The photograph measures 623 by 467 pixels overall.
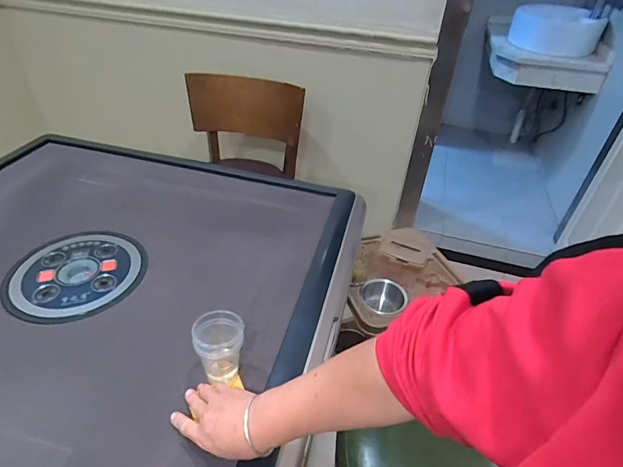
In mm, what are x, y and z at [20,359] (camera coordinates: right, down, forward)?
(-428, 185, 593)

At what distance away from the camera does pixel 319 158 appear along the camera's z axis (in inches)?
70.62

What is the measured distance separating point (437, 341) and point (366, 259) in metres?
0.912

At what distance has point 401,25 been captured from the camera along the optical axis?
138.8 cm

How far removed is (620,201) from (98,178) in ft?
5.547

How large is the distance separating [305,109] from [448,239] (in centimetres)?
94.3

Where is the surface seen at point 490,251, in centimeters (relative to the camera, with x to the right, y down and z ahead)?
(87.6, 9.0, 197.5)

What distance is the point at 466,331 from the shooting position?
0.943 feet

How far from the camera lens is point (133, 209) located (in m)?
0.896

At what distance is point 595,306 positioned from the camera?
0.193m

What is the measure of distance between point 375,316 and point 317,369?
0.687 metres

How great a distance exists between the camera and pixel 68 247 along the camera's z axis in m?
0.786

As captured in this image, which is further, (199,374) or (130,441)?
(199,374)

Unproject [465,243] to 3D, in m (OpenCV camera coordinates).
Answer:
(0.768, 0.052, 2.009)

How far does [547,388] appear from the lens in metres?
0.219

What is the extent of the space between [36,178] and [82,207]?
19.9 centimetres

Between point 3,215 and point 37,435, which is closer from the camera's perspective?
point 37,435

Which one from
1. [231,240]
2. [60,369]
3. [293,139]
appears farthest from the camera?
[293,139]

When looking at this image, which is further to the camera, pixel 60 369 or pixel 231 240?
pixel 231 240

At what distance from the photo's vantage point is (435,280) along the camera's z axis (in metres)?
1.245

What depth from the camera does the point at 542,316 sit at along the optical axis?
0.761 ft

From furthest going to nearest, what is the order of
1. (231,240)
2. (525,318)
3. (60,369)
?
(231,240), (60,369), (525,318)

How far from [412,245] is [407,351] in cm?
104.9
